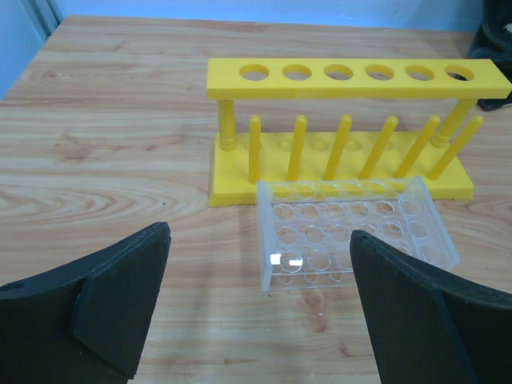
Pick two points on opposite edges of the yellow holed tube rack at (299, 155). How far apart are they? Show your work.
Physical span ≈ 19.8 cm
Edge pixels: (219, 132), (474, 132)
Apparent span = 474 − 219 = 255 px
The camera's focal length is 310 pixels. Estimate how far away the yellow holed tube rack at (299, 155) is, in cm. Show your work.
Distance = focal length × physical span / apparent span = 310 × 19.8 / 255 = 24.1 cm
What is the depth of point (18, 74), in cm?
38.7
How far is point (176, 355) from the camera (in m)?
0.198
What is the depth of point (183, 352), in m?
0.199
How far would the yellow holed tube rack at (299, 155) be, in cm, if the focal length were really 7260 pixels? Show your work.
Distance = focal length × physical span / apparent span = 7260 × 19.8 / 255 = 563.7 cm
